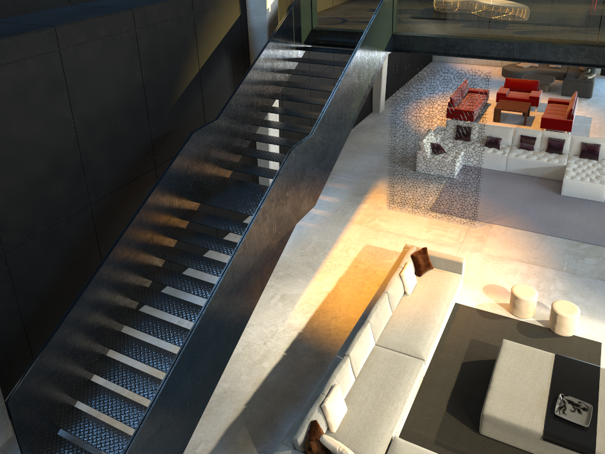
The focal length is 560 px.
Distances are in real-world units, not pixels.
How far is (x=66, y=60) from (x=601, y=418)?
7988mm

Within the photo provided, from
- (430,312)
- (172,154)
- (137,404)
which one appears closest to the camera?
(137,404)

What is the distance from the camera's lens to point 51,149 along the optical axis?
7341 millimetres

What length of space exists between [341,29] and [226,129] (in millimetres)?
3526

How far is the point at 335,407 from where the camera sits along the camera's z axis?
7.09 m

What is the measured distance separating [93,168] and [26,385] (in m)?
2.91

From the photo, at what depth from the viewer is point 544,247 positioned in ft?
35.9

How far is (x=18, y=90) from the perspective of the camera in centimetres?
668

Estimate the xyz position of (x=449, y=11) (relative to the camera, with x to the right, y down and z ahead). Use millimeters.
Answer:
(4824, -6986, 17624)

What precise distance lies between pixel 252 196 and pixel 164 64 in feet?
8.40

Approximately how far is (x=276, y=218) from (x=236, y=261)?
1.00 metres

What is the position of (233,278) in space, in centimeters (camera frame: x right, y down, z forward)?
(-85, 62, 713)

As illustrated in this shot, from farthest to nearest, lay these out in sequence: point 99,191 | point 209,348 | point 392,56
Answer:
point 392,56 > point 99,191 > point 209,348

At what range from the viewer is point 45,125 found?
7.16 m

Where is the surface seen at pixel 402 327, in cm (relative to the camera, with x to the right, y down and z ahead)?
(146, 145, 860)

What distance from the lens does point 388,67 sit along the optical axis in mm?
18384

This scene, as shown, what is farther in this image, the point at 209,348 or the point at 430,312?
the point at 430,312

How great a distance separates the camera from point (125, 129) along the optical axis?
8.43 meters

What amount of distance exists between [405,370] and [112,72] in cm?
582

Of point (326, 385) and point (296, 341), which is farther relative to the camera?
point (296, 341)

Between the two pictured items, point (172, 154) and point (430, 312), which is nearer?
point (430, 312)

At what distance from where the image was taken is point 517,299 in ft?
30.0

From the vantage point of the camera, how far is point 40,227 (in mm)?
7520
